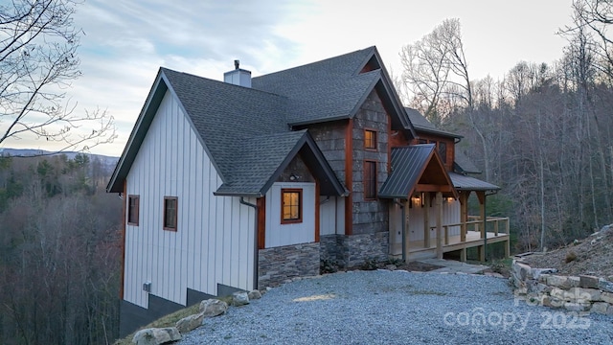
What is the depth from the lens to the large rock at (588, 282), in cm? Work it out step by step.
Opposite edges: (579, 281), (598, 282)
Physical size parallel to the image plane ~ 30.6 cm
Size in the image = sqrt((598 - 579)**2 + (282 - 281)**2) = 19 px
Focal length ~ 400 px
Distance = focal length * physical size / size in the image = 400 * 30.6 / 19 = 644.2 cm
